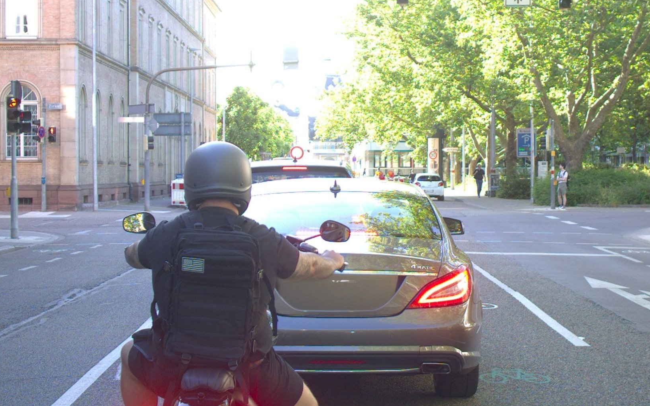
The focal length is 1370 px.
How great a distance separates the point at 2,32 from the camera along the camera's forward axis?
48423mm

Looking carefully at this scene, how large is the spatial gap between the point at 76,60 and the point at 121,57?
6579mm

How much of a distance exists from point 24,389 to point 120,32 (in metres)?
46.9

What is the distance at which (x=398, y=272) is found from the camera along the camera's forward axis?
806 cm

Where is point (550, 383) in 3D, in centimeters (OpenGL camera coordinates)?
(161, -128, -975)

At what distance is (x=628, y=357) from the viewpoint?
11085 millimetres

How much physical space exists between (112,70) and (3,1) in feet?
20.2

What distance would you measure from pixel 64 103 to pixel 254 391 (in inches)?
1748

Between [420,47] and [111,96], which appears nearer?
[111,96]

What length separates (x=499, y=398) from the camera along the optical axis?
9.08m

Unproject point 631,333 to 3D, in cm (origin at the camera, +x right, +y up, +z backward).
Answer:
(288, -122, -1284)

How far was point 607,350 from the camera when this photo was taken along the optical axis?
11.5m

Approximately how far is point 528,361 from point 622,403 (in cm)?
190

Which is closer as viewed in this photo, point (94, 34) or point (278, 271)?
point (278, 271)

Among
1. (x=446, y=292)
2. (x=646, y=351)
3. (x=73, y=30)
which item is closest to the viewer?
(x=446, y=292)

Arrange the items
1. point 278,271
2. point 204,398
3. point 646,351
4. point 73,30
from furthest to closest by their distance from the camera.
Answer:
point 73,30, point 646,351, point 278,271, point 204,398

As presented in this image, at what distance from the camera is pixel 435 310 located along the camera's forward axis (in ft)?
26.2

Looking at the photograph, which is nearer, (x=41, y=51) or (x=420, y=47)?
(x=41, y=51)

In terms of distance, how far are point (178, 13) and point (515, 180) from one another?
19.6m

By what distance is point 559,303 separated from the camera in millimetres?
15462

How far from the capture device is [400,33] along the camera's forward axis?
7481 centimetres

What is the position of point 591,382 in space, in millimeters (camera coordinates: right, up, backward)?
(1916, -1283, -9825)

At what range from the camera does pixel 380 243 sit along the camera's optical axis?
8.26m
